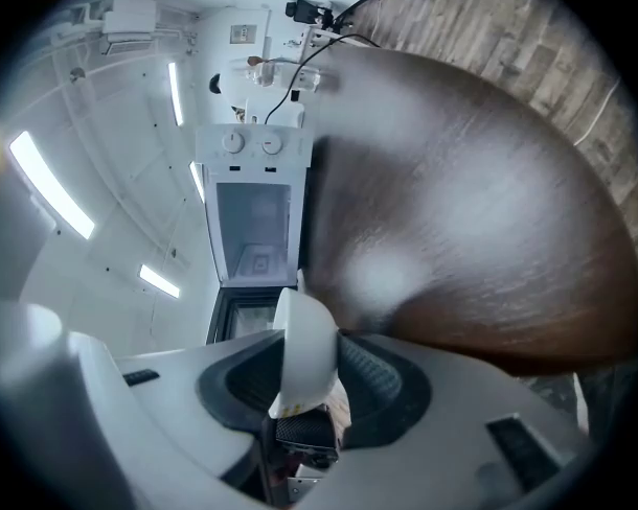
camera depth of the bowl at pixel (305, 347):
8.8 cm
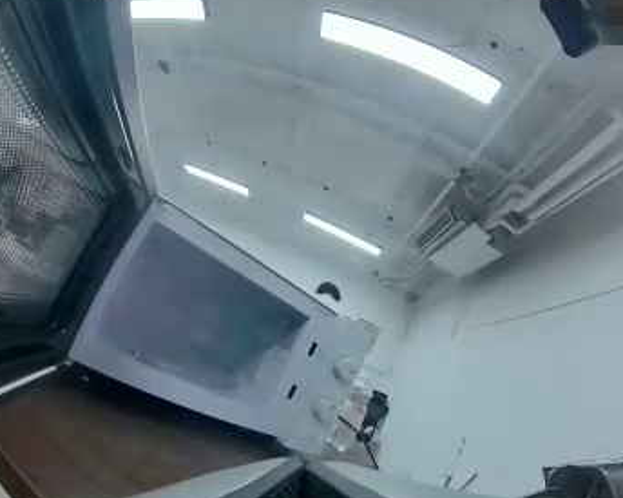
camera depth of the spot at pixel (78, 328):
25.2 cm
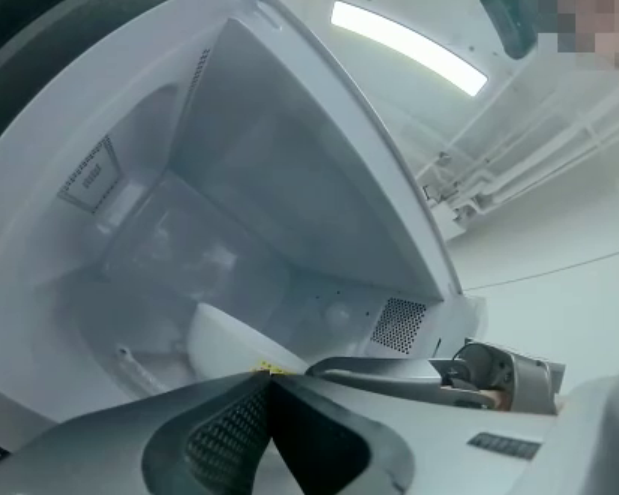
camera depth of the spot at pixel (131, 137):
13.2 cm
